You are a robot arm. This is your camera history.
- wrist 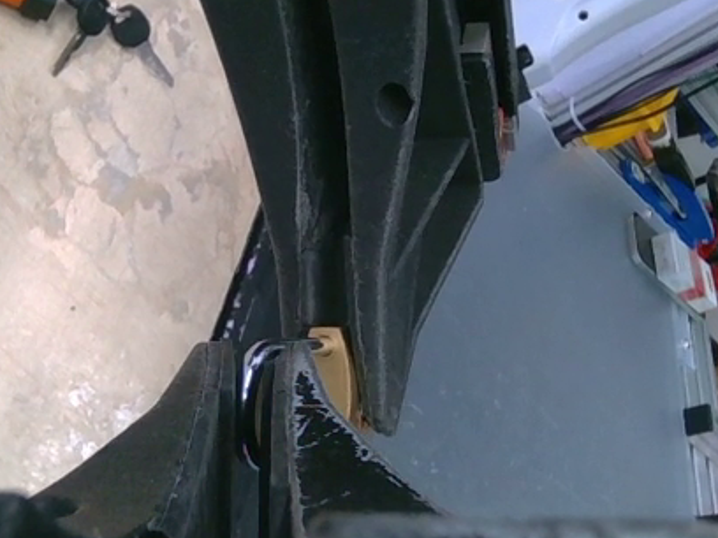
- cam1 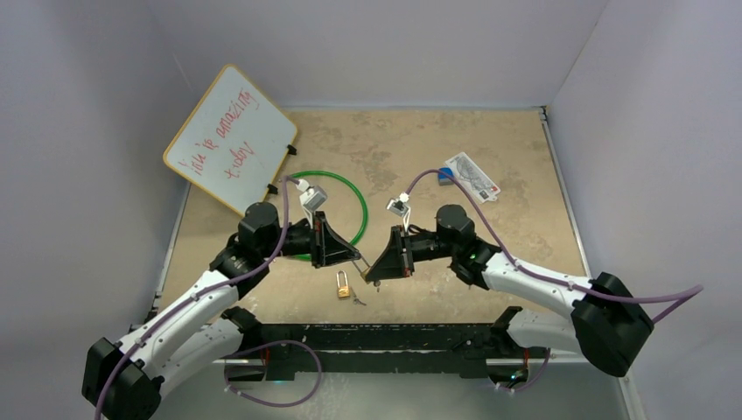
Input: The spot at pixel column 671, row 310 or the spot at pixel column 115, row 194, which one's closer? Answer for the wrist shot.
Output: For the spot at pixel column 115, row 194 versus the spot at pixel column 671, row 310, closer to the camera is the spot at pixel column 115, row 194.
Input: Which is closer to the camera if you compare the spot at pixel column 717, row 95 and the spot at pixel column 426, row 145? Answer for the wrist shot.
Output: Of the spot at pixel column 717, row 95 and the spot at pixel column 426, row 145, nearest the camera position is the spot at pixel column 426, row 145.
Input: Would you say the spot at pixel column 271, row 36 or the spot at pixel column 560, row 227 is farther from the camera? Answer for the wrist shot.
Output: Of the spot at pixel column 271, row 36 and the spot at pixel column 560, row 227, the more distant from the viewpoint is the spot at pixel column 560, row 227.
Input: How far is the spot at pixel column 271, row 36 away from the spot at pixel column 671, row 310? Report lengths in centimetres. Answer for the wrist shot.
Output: The distance of the spot at pixel column 271, row 36 from the spot at pixel column 671, row 310 is about 80.8 centimetres.
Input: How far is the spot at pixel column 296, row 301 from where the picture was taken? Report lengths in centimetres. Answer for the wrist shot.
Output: The distance between the lens and the spot at pixel column 296, row 301 is 18.2 centimetres.
